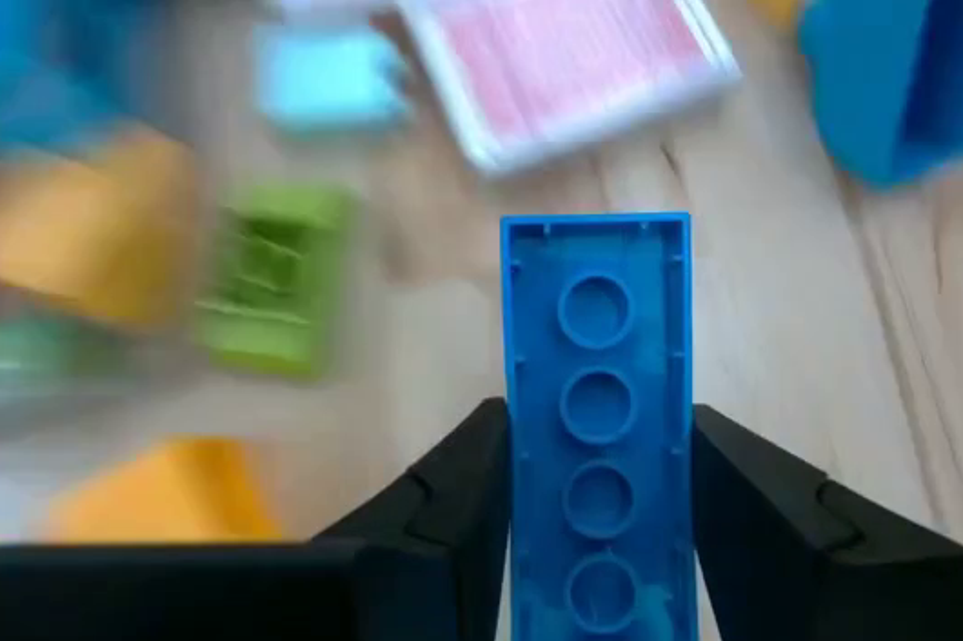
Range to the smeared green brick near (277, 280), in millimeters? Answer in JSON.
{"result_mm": 173}
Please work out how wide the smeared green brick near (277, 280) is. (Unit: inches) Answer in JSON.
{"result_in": 1.4}
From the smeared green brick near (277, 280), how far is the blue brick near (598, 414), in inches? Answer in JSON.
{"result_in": 4.8}
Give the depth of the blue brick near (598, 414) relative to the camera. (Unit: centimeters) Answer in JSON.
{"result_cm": 9.4}
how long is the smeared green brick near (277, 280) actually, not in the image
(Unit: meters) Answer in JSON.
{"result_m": 0.058}
